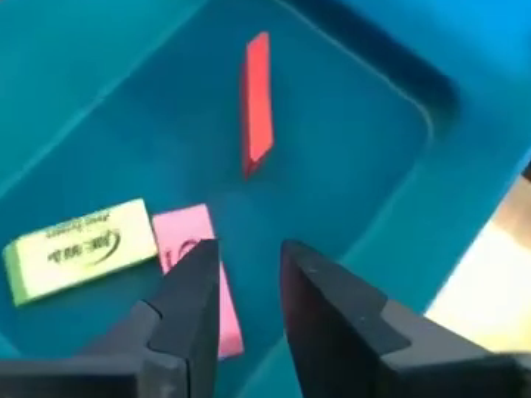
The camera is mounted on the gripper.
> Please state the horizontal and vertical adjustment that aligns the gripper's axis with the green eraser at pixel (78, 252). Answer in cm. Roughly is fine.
To center the green eraser at pixel (78, 252) on the tool axis, the gripper moves 5 cm to the left and 2 cm down.
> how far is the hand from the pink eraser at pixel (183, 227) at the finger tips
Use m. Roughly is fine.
From the fingertips, the distance to the pink eraser at pixel (183, 227) comes to 0.06 m.
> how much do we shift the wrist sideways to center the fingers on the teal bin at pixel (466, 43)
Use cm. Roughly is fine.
Lining my fingers up with the teal bin at pixel (466, 43) takes a sideways move of 7 cm to the right.
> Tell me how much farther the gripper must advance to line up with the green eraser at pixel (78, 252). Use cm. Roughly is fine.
The forward offset of the green eraser at pixel (78, 252) from the gripper's fingertips along the gripper's axis is 4 cm.
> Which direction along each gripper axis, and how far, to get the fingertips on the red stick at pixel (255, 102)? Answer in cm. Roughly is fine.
The TCP reaches the red stick at pixel (255, 102) after a tool-frame translation of 1 cm to the right, 2 cm up and 7 cm forward.
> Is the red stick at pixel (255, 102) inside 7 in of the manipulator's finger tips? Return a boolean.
True
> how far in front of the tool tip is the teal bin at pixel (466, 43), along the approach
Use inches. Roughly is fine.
Looking down the gripper's axis, the fingertips are behind the teal bin at pixel (466, 43) by 3 in.
